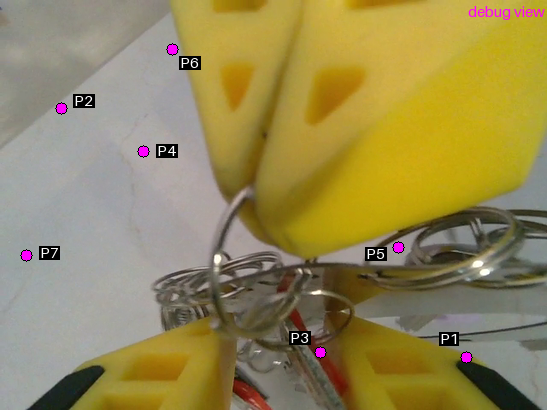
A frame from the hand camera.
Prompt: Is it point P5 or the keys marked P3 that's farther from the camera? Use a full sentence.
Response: When point P5 and the keys marked P3 are compared by camera distance, the farther is point P5.

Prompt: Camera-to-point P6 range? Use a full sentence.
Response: Point P6 has a depth from the camera of 0.539 m.

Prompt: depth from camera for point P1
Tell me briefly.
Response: Point P1 is at a depth of 0.065 m.

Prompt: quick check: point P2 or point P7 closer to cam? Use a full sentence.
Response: Of point P2 and point P7, the camera is closer to point P7.

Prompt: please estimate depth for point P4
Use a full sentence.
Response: In this image, the depth of point P4 is roughly 0.365 m.

